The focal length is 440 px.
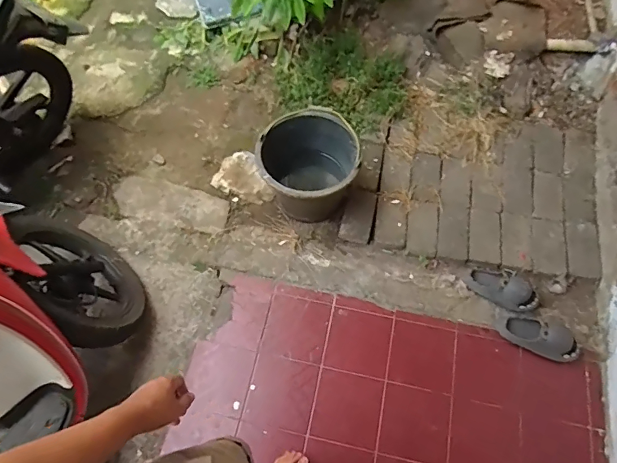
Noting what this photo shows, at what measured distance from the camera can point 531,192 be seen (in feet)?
5.53

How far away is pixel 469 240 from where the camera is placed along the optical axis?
5.141ft

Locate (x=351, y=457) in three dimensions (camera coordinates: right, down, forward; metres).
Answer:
(0.122, 0.646, 1.250)

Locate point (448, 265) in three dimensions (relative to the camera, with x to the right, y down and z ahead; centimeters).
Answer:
(49.0, 11.7, 152.9)

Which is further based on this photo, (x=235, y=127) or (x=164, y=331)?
(x=235, y=127)

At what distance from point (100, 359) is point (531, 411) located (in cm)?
131.5

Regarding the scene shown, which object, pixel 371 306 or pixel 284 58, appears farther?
pixel 284 58

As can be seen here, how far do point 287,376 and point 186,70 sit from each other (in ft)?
4.68

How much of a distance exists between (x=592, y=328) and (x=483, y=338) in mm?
380

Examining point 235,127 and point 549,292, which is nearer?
point 549,292

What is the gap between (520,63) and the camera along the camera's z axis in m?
1.91

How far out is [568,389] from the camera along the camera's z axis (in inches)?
52.76

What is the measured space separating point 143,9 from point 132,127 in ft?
2.59

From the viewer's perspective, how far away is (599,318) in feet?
4.75

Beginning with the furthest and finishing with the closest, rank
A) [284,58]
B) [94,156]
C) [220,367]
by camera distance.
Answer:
[284,58], [94,156], [220,367]

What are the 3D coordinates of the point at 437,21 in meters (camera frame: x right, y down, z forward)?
(0.558, -0.910, 1.891)

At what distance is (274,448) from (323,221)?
2.504 ft

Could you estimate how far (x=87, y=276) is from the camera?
127.1 cm

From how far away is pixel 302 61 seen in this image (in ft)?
6.62

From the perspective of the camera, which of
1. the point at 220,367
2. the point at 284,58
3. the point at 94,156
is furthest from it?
the point at 284,58

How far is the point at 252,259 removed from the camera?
60.98 inches

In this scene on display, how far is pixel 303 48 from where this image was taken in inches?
80.94

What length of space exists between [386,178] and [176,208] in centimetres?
80.7
